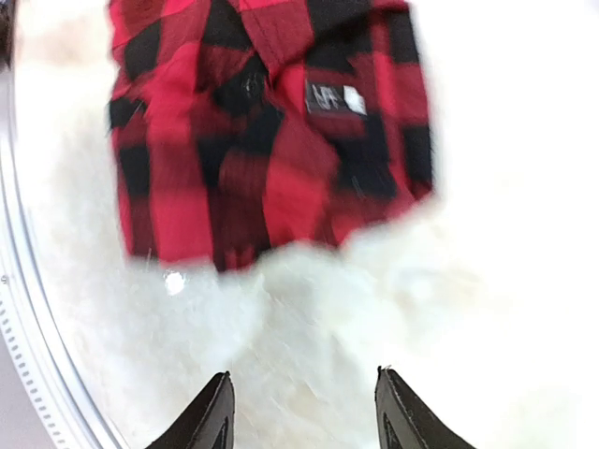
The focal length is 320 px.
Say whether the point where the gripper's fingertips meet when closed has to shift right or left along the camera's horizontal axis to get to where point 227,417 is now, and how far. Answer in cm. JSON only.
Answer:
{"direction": "left", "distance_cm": 2.4}

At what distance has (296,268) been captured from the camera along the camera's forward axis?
233 millimetres

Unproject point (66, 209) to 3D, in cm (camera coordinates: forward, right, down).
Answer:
(25.2, -22.7, -1.4)

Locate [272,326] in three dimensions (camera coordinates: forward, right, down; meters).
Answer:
(0.231, -0.021, 0.078)

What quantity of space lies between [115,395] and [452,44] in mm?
451

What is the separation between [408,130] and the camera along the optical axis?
0.192 metres

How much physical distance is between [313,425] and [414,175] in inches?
8.10

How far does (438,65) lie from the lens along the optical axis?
23.6 cm

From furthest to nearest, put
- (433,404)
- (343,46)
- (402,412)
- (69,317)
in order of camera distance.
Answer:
(69,317) → (433,404) → (343,46) → (402,412)

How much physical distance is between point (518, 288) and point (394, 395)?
21.1 centimetres

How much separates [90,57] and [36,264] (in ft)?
0.751

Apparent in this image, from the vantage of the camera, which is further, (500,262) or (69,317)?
(69,317)

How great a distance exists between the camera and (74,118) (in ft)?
0.850

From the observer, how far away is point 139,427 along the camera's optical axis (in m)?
0.232

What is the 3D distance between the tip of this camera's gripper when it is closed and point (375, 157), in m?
0.144

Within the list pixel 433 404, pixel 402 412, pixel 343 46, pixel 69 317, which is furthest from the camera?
pixel 69 317

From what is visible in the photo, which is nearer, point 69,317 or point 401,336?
point 401,336

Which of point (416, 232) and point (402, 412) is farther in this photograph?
point (416, 232)

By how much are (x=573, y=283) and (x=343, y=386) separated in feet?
0.745

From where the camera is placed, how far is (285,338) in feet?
0.754

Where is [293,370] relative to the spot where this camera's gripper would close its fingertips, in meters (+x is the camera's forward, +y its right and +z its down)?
(0.134, -0.007, 0.060)

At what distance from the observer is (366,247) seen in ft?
0.755

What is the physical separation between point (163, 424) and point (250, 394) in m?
0.095

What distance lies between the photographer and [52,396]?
0.786ft

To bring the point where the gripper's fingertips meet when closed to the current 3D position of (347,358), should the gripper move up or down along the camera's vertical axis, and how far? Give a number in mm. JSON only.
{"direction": "down", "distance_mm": 50}

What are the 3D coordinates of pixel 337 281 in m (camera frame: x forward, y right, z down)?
(0.230, 0.027, 0.042)

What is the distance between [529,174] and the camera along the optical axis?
224 mm
